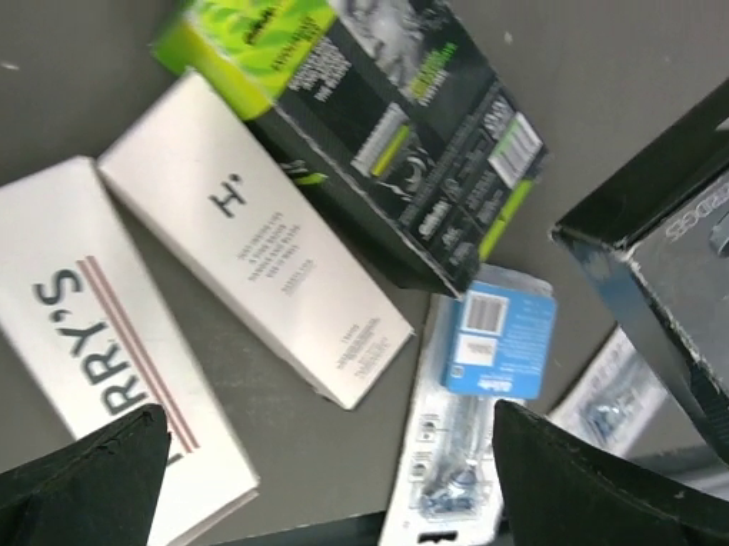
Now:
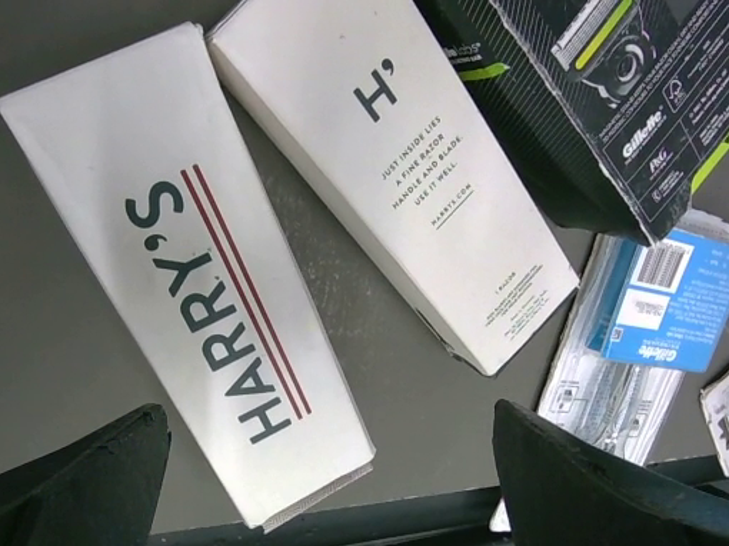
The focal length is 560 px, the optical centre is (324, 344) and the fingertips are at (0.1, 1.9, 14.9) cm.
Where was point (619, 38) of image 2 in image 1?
[402, 153]
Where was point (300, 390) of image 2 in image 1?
[188, 429]
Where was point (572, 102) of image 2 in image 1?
[375, 198]
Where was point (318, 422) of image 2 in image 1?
[205, 455]
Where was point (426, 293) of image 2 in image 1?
[285, 345]
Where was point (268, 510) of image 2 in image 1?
[168, 538]
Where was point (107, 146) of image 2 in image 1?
[18, 245]
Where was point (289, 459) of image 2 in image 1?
[183, 488]
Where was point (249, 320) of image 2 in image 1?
[141, 373]
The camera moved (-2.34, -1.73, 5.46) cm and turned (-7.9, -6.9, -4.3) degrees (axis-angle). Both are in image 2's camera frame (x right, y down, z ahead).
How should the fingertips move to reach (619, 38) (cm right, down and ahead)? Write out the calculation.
Match in image 1: (402, 153)
Lens distortion: small
With the camera's turn undone = (402, 153) rotated by (7.9, 6.9, 4.3) degrees = (498, 65)
Shift in x = 498 - 619 = -121 px
Pixels from centre = 498 - 324 = 174 px
Depth = (focal length · move right - pixels from centre · move ahead) / shift = (560 · (-2.34) - 174 · 5.46) / (-121) = (-1310.4 - 950.04) / (-121) = -2260.44 / (-121) = 18.7 cm
Right of the camera ≈ 10.0 cm
Down from the camera ≈ -10.4 cm
Offset = (right, down, depth) - fingertips = (10.0, -10.4, 18.7) - (0.1, 1.9, 14.9) = (9.9, -12.3, 3.8) cm
Would the fingertips close on that exact spot? no
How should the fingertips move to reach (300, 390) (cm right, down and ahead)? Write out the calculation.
Match in image 1: (188, 429)
Lens distortion: small
With the camera's turn undone = (188, 429) rotated by (7.9, 6.9, 4.3) degrees = (256, 343)
Shift in y = 343 - 390 = -47 px
Pixels from centre = 343 - 344 = -1 px
Depth = (focal length · move down - pixels from centre · move ahead) / shift = (560 · (-1.73) - (-1) · 5.46) / (-47) = (-968.8 - (-5.46)) / (-47) = -963.34 / (-47) = 20.5 cm
Right of the camera = (x - centre x) · depth / focal length = (300 - 324) · 20.5 / 560 = -0.9 cm
Down from the camera = (y - centre y) · depth / focal length = (390 - 344) · 20.5 / 560 = 1.7 cm
Offset = (right, down, depth) - fingertips = (-0.9, 1.7, 20.5) - (0.1, 1.9, 14.9) = (-1.0, -0.2, 5.6) cm
Would the fingertips close on that exact spot? no
